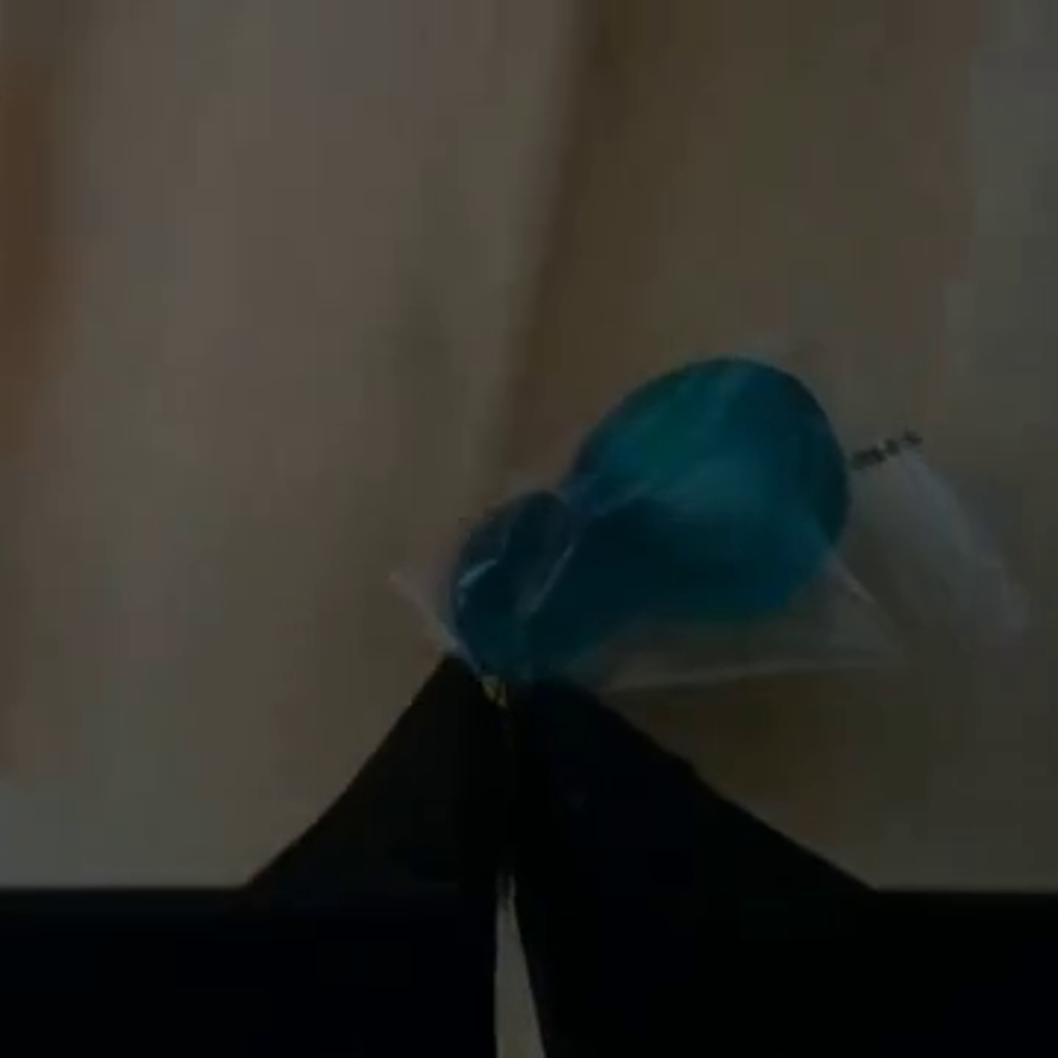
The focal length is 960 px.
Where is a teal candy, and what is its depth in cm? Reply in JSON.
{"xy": [683, 533], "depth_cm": 10.2}
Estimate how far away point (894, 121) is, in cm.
11.0
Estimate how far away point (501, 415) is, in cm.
12.3
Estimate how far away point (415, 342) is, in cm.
12.5
